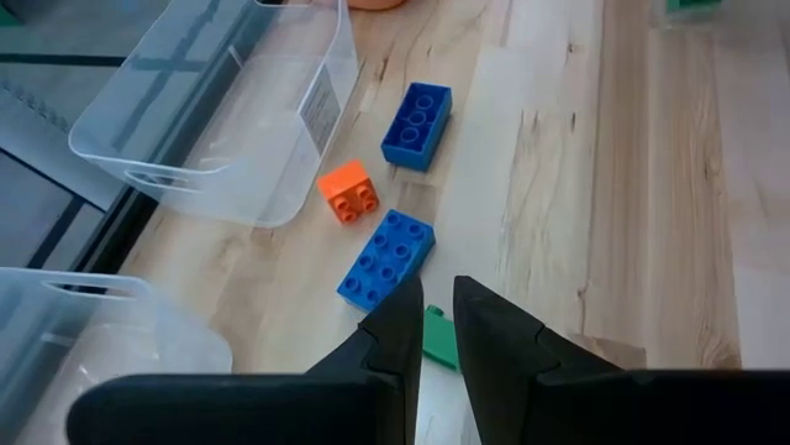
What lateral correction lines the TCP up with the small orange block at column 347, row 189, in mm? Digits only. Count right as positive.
-44
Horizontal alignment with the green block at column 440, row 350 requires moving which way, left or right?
right
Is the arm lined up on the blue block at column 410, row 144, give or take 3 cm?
yes
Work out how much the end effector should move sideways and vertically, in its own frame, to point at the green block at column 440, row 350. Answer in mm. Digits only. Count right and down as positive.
11, 74
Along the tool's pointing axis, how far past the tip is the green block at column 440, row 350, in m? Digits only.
0.075
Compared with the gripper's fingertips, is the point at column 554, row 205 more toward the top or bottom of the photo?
top
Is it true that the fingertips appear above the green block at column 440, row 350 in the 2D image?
yes
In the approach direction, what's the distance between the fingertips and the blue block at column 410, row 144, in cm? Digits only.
19.2
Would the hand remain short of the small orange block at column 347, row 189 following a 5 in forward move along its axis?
yes
